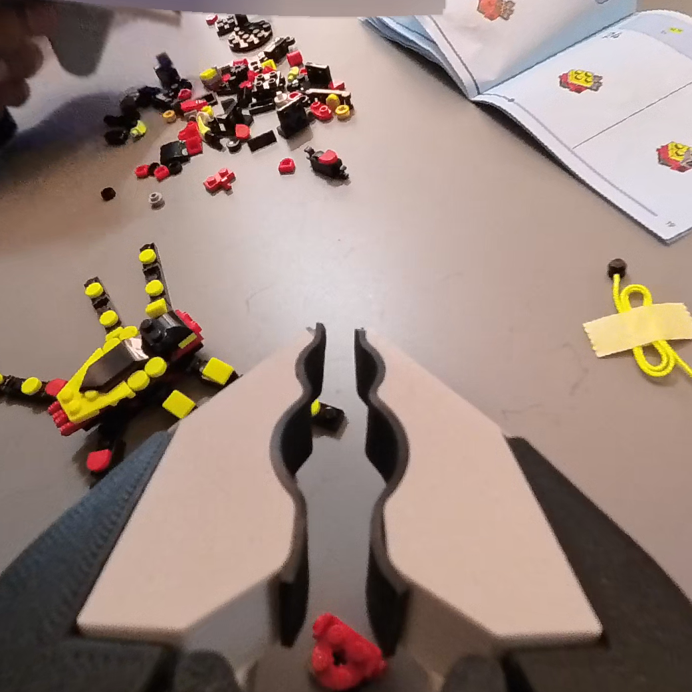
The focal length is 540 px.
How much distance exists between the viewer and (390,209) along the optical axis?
25.6 cm

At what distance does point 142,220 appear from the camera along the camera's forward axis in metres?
0.294

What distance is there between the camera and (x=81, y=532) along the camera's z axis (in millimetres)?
74

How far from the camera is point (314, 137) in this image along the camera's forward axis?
303mm

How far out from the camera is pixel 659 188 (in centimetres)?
22.4

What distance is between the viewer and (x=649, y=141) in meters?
0.239

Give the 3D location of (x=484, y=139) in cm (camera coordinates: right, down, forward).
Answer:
(6.7, -10.0, 26.9)

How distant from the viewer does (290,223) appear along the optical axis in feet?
0.871

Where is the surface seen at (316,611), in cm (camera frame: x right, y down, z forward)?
(-0.9, 8.1, 15.8)

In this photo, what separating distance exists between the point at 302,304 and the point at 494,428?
0.149 metres

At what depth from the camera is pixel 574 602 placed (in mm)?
65

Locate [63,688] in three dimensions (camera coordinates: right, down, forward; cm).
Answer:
(-3.1, 3.7, 5.5)

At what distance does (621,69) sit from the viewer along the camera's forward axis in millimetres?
264
